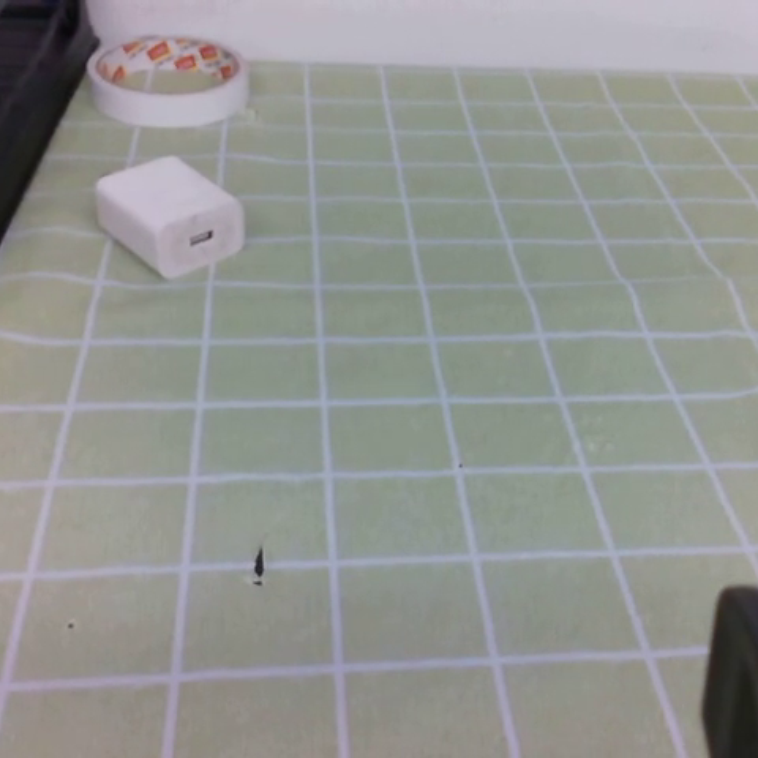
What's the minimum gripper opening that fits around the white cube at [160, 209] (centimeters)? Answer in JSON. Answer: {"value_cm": 6.1}
